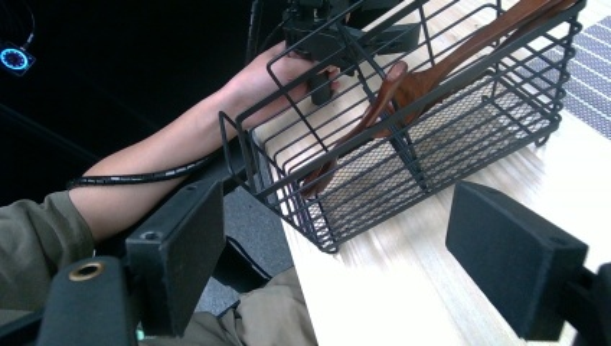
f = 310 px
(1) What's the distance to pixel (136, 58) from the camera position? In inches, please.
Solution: 40.6in
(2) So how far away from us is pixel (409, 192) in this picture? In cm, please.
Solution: 27.8cm
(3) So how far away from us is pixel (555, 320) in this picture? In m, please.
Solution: 0.067m
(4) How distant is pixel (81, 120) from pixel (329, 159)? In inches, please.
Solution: 46.0in
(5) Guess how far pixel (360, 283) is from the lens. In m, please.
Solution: 0.263m
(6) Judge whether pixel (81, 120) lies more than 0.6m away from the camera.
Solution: yes
